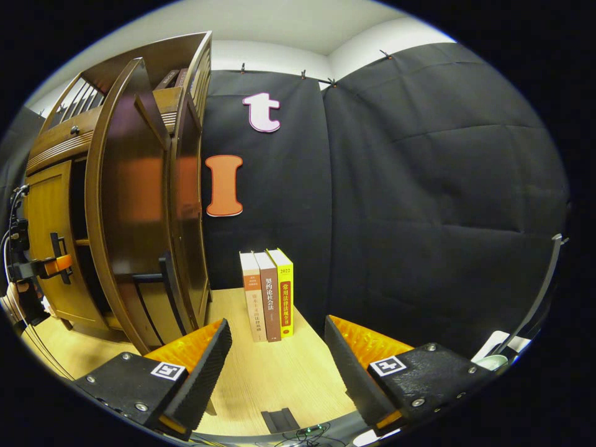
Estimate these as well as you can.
Please give distance of the table at <272, 379> from point <332, 125>.
Options: 0.792 metres | 2.370 metres | 1.370 metres | 4.101 metres
=> 1.370 metres
Am I right that point <358, 233> is closer to the camera than the table at <272, 379>, or not?
Options: Yes | No
=> No
Need to know the nearer one: point <332, 125> or point <421, 184>.
Options: point <421, 184> | point <332, 125>
=> point <421, 184>
what depth is point <163, 216> at
Options: 0.072 metres | 0.288 metres | 0.144 metres | 0.036 metres
=> 0.288 metres
i need the depth for point <164, 142>
Options: 0.264 metres | 0.423 metres
=> 0.264 metres
Camera-to-point <419, 277> range?
Options: 1.451 metres | 0.673 metres
=> 0.673 metres
What's the depth to point <351, 135>?
Options: 1.916 metres | 0.977 metres | 0.498 metres
=> 0.977 metres
